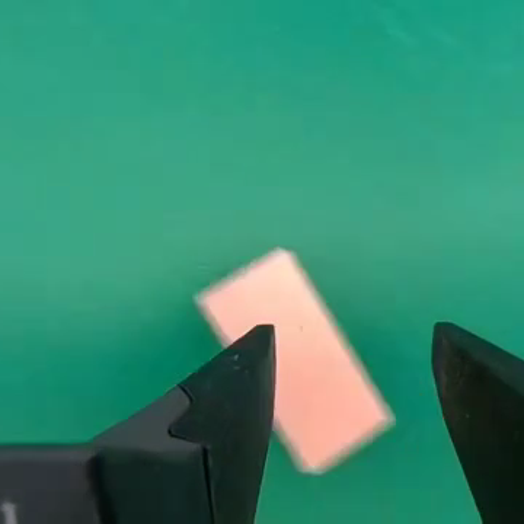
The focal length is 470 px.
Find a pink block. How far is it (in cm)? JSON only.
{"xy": [296, 357], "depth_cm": 14.3}
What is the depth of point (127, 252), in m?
0.15
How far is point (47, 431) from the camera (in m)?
0.14
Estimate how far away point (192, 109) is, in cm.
15.5
